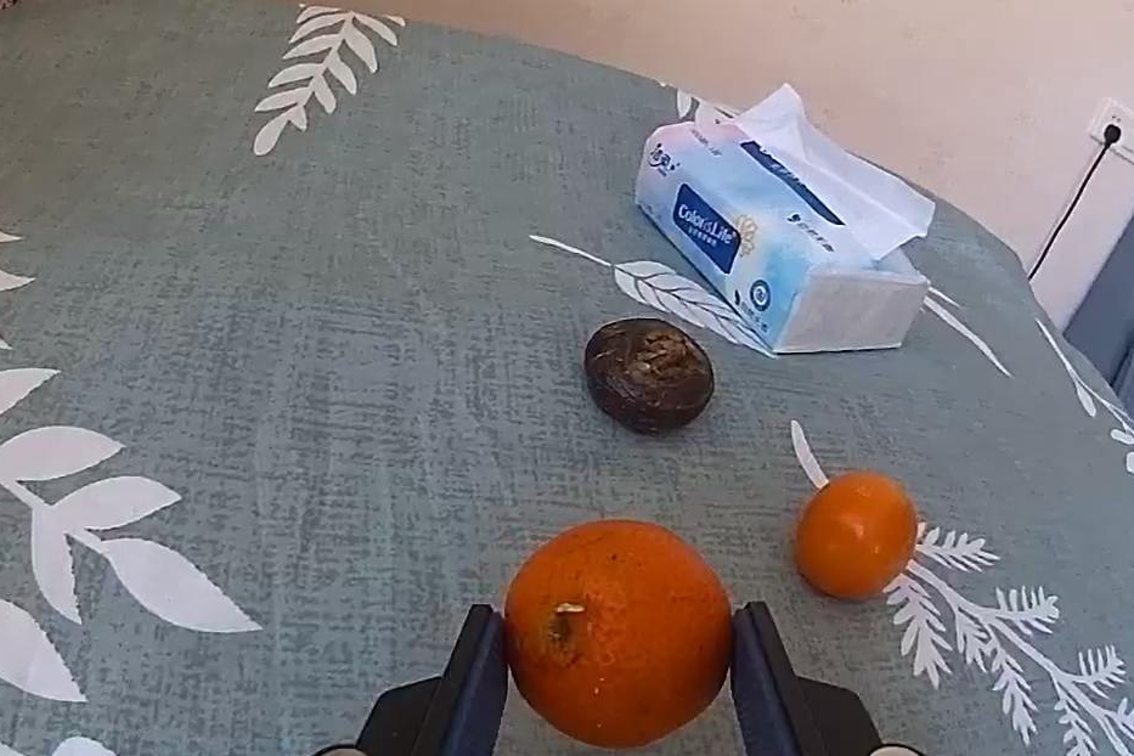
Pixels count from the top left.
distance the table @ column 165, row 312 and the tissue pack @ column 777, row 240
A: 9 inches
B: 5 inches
A
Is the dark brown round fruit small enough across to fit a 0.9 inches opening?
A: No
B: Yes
A
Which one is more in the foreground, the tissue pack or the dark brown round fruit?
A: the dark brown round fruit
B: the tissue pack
A
